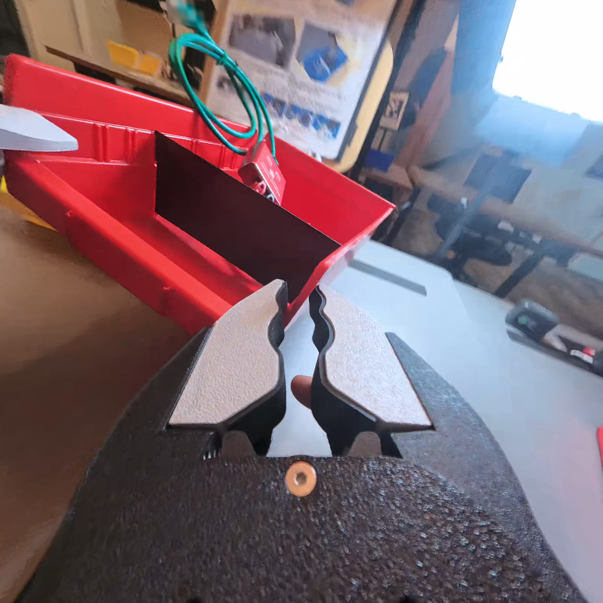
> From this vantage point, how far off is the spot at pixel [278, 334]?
It's roughly 10.1 centimetres from the lens.
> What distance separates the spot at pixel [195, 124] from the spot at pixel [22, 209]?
The distance is about 29.5 centimetres.
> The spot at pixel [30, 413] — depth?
Its depth is about 20.3 centimetres.
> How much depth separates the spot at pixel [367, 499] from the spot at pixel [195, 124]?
Just about 20.5 centimetres.
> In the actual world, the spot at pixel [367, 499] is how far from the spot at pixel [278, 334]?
Roughly 6.3 centimetres in a straight line.
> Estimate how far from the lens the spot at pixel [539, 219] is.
Close to 190.2 centimetres.
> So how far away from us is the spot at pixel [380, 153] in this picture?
160.0 centimetres from the camera.
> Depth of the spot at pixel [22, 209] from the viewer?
34.5 centimetres.
